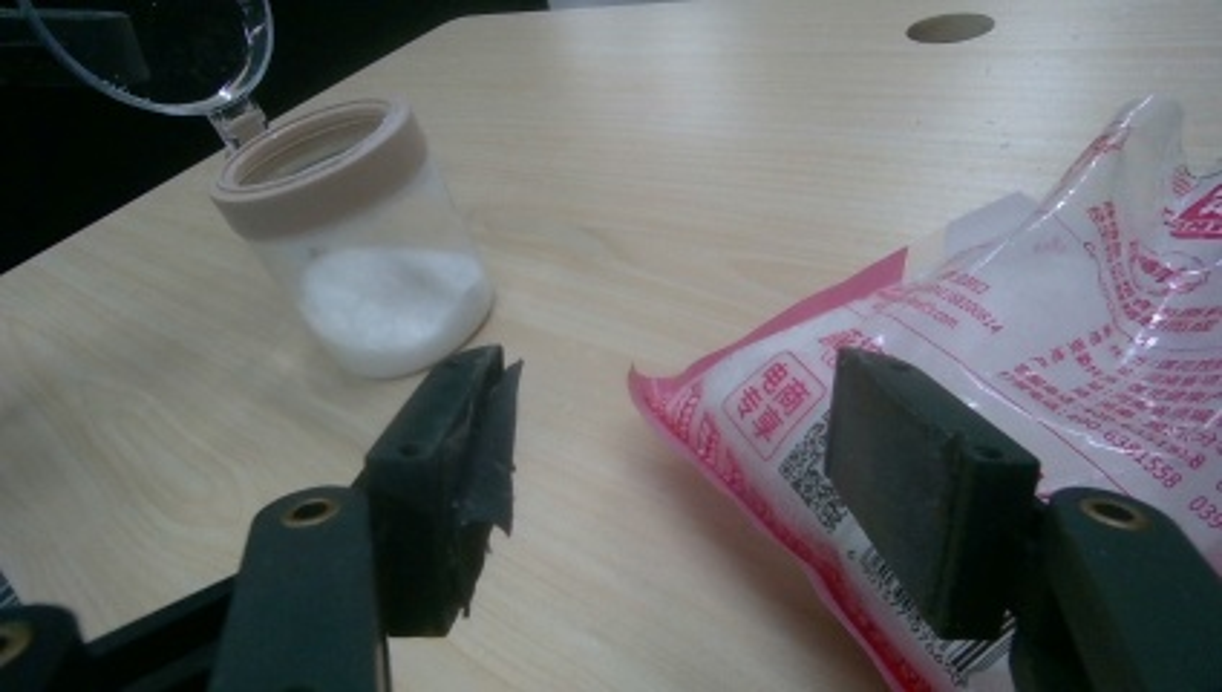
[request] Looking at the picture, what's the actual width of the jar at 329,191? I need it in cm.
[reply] 7.3 centimetres
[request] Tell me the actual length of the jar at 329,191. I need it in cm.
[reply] 11.2 centimetres
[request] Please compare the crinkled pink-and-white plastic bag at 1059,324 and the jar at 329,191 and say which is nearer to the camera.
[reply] The crinkled pink-and-white plastic bag
